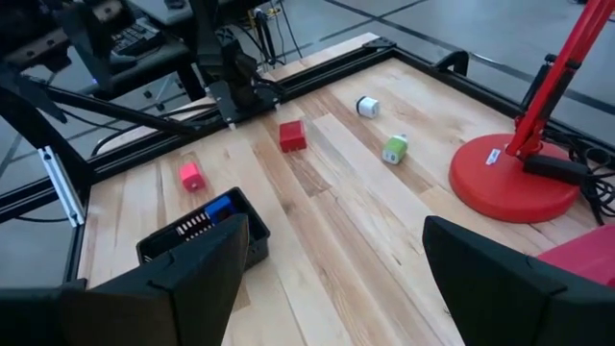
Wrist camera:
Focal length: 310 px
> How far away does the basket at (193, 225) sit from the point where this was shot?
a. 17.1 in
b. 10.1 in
a. 17.1 in
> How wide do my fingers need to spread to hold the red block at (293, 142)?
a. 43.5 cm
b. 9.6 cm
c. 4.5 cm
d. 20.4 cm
c. 4.5 cm
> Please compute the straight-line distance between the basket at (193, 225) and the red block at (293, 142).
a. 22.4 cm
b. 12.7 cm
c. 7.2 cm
a. 22.4 cm
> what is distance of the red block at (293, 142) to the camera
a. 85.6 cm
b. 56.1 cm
b. 56.1 cm
